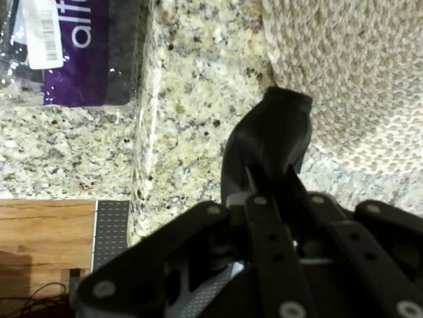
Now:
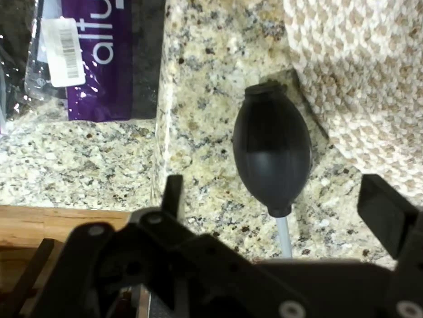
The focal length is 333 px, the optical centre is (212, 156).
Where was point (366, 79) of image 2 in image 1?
[326, 71]
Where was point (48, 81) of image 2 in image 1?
[23, 62]
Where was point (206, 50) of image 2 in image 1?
[194, 38]
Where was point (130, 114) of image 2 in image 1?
[104, 99]
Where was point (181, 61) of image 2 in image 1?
[170, 47]
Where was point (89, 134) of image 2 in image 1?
[54, 121]
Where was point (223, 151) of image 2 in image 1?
[206, 133]
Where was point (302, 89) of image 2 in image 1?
[275, 77]
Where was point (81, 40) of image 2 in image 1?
[61, 22]
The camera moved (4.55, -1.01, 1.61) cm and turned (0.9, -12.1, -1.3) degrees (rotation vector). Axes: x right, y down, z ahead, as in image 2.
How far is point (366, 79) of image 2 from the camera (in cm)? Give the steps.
Match in image 1: (326, 71)
Lens distortion: small
With the camera's turn undone = (326, 71) rotated by (-0.9, 12.1, 1.3) degrees = (414, 72)
Parallax in x = 414 - 366 = 48 px
Pixels from centre = 414 - 212 = 202 px
Depth = (focal length * move right - pixels from centre * move ahead) / parallax = (333 * 4.55 - 202 * 1.61) / 48 = (1515.15 - 325.22) / 48 = 1189.93 / 48 = 24.8 cm
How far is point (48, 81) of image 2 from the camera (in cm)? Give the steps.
Match in image 1: (23, 62)
Lens distortion: small
With the camera's turn undone = (23, 62) rotated by (-0.9, 12.1, 1.3) degrees = (110, 72)
Parallax in x = 110 - 48 = 62 px
Pixels from centre = 110 - 212 = -102 px
Depth = (focal length * move right - pixels from centre * move ahead) / parallax = (333 * 4.55 - (-102) * 1.61) / 62 = (1515.15 - (-164.22)) / 62 = 1679.37 / 62 = 27.1 cm
